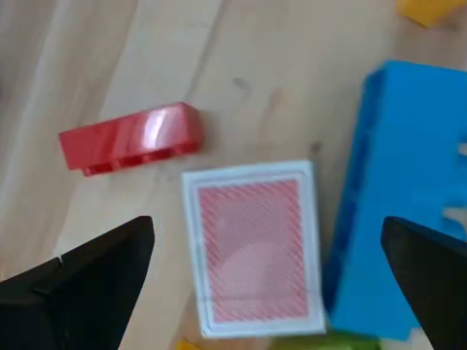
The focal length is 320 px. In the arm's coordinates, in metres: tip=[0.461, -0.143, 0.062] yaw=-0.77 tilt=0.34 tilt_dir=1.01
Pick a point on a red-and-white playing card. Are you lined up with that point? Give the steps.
Red-and-white playing card: at (253, 246)
Spot straight below the gripper: (269, 212)
Offset right in the picture ≈ -0.009 m
Offset up in the picture ≈ -0.018 m
Picture right, in the arm's axes = (cos(yaw), sin(yaw)) = (cos(-0.77), sin(-0.77)) = (0.718, -0.696)
Picture up, in the arm's axes = (-sin(yaw), cos(yaw)) = (0.696, 0.718)
Move = offset right × picture right + offset up × picture up = -0.009 × (0.718, -0.696) + (-0.018) × (0.696, 0.718) = (-0.019, -0.007) m
New position = tip + move = (0.461, -0.143) + (-0.019, -0.007) = (0.442, -0.150) m
Length of the move = √((-0.019)² + (-0.007)²) = 0.02025 m
Lined up (within 0.02 m)? 0.02025 ≥ 0.02, so no
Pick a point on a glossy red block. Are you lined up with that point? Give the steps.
Glossy red block: at (131, 139)
Spot straight below the gripper: (269, 212)
Offset right in the picture ≈ -0.067 m
Offset up in the picture ≈ 0.037 m
Picture right, in the arm's axes = (cos(yaw), sin(yaw)) = (cos(-0.77), sin(-0.77)) = (0.718, -0.696)
Picture up, in the arm's axes = (-sin(yaw), cos(yaw)) = (0.696, 0.718)
Move = offset right × picture right + offset up × picture up = -0.067 × (0.718, -0.696) + 0.037 × (0.696, 0.718) = (-0.022, 0.073) m
New position = tip + move = (0.461, -0.143) + (-0.022, 0.073) = (0.439, -0.070) m
Length of the move = √((-0.022)² + 0.073²) = 0.076 m
Lined up (within 0.02 m)? 0.076 ≥ 0.02, so no
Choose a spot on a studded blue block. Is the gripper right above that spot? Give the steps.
Studded blue block: at (412, 185)
Spot straight below the gripper: (269, 212)
Offset right in the picture ≈ 0.066 m
Offset up in the picture ≈ 0.015 m
Picture right, in the arm's axes = (cos(yaw), sin(yaw)) = (cos(-0.77), sin(-0.77)) = (0.718, -0.696)
Picture up, in the arm's axes = (-sin(yaw), cos(yaw)) = (0.696, 0.718)
Move = offset right × picture right + offset up × picture up = 0.066 × (0.718, -0.696) + 0.015 × (0.696, 0.718) = (0.058, -0.035) m
New position = tip + move = (0.461, -0.143) + (0.058, -0.035) = (0.519, -0.178) m
Length of the move = √(0.058² + (-0.035)²) = 0.068 m
Lined up (within 0.02 m)? 0.068 ≥ 0.02, so no
